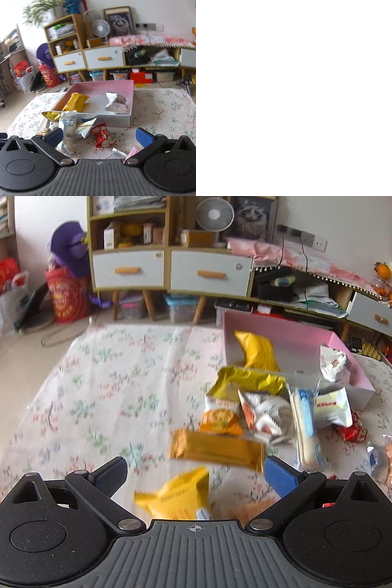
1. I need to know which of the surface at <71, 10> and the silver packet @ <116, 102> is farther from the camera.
surface at <71, 10>
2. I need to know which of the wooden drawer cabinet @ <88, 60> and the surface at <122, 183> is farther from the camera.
wooden drawer cabinet @ <88, 60>
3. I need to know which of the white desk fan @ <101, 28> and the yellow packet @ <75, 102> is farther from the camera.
white desk fan
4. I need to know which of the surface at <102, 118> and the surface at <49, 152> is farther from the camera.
surface at <102, 118>
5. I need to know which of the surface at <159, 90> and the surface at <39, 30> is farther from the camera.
surface at <39, 30>
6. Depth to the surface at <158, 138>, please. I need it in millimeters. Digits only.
78
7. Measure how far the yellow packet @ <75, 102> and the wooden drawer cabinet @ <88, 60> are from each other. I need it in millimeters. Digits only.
807
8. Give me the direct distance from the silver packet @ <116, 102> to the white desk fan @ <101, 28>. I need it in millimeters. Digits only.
954
